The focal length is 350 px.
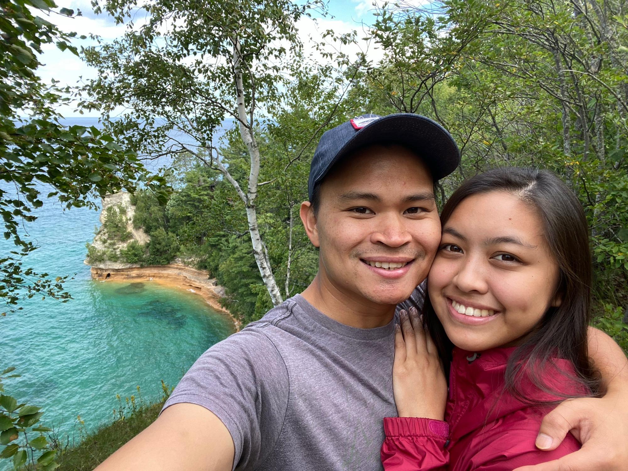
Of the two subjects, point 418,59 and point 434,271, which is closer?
point 434,271

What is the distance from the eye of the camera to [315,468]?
44.1 inches

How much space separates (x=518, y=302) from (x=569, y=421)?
419 mm

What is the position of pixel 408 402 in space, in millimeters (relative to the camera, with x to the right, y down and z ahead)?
(360, 638, 1338)

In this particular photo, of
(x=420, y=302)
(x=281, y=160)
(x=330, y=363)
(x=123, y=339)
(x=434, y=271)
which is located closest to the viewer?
(x=330, y=363)

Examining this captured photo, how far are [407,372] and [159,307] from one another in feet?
103

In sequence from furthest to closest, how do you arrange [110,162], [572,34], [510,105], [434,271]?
[510,105] > [572,34] > [110,162] > [434,271]

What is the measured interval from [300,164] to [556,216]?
377 inches

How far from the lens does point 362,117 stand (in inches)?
60.0

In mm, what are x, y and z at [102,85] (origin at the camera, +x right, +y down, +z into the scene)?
(-4657, -3290, 7691)

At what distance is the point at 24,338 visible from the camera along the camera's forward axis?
2608cm

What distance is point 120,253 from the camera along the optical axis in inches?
1353

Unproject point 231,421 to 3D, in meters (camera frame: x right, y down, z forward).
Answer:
(-0.22, 0.51, 0.95)

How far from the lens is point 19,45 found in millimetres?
2252

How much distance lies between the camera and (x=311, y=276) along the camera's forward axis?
48.6ft

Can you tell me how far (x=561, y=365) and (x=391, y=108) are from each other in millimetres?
8853

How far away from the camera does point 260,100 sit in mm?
9156

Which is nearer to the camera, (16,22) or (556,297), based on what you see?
(556,297)

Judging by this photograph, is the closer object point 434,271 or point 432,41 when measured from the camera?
point 434,271

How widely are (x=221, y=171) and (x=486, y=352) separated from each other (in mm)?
8811

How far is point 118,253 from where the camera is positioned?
34.7 meters

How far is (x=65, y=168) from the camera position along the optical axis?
2906 mm

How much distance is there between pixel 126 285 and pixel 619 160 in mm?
36500
